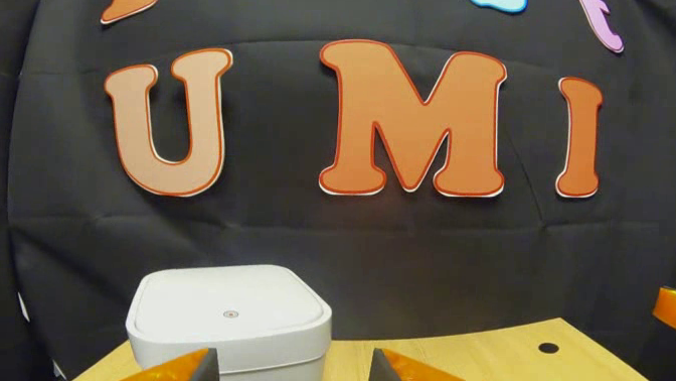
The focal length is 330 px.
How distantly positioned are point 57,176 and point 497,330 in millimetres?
1190

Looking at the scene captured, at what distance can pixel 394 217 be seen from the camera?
0.612 m

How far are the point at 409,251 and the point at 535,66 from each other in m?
0.539

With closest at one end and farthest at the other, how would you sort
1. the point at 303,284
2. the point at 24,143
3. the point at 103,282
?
1. the point at 303,284
2. the point at 24,143
3. the point at 103,282

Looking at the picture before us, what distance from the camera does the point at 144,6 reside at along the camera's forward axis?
51.9 centimetres

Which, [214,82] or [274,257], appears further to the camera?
[274,257]

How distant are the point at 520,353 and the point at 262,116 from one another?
824mm

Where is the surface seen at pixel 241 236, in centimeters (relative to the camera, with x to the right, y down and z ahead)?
(-19.0, 10.3, 61.5)

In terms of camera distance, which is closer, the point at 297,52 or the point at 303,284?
the point at 303,284

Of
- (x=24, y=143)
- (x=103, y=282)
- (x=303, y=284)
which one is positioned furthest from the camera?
(x=103, y=282)

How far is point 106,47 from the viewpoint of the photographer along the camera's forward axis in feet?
1.748

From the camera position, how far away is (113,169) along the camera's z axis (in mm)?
590

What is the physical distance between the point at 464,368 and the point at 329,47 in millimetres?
778

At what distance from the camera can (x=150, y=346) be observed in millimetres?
216

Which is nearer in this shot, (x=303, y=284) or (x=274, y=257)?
(x=303, y=284)

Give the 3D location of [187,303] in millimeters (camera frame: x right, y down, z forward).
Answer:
(-161, 141, 304)

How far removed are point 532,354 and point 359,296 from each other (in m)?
0.474

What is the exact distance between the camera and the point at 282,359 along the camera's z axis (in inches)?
10.47

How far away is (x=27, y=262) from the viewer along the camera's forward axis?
0.506 metres

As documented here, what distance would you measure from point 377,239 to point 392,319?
23.5cm

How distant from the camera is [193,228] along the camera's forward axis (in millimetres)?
619

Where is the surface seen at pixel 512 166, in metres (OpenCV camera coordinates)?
(0.364, -0.059, 0.599)

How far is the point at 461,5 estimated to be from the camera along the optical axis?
0.537m
